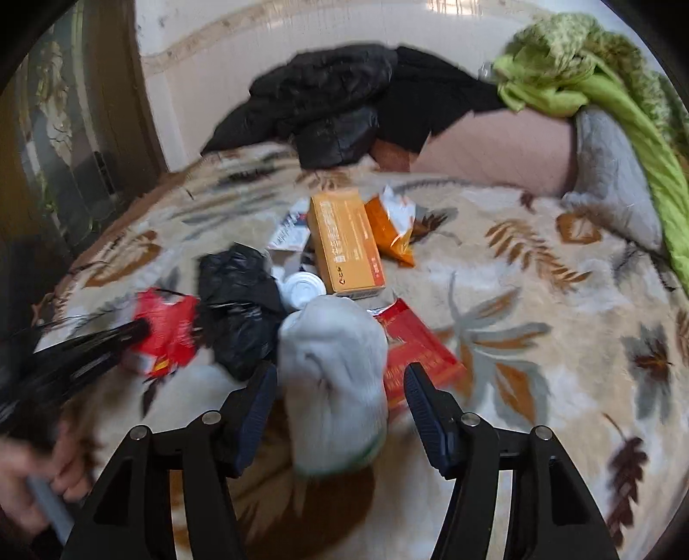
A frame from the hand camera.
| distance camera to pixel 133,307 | 0.201 m |
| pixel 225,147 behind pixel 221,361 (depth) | 0.422 m |
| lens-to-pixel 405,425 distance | 0.146 m |
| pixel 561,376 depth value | 0.148 m |
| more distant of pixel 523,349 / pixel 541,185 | Pixel 541,185 |
